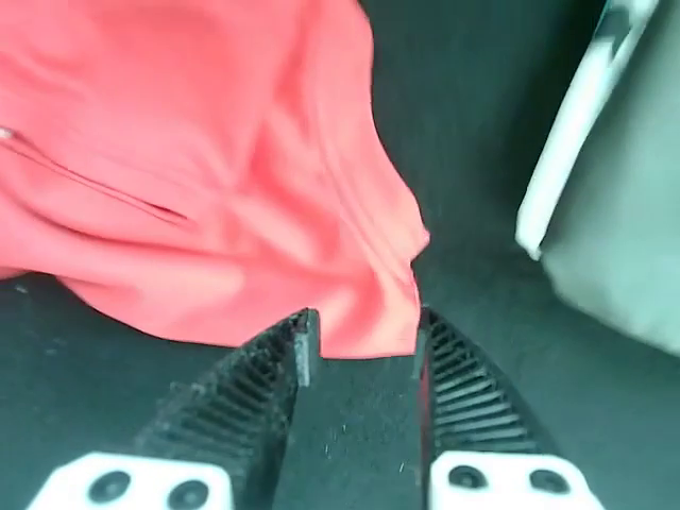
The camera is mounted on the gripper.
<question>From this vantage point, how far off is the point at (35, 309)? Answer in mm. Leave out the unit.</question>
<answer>244</answer>
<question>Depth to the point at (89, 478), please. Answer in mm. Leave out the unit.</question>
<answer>74</answer>
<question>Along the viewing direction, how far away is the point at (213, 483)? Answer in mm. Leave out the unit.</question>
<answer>74</answer>
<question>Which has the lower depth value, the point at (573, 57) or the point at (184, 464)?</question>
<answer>point at (184, 464)</answer>
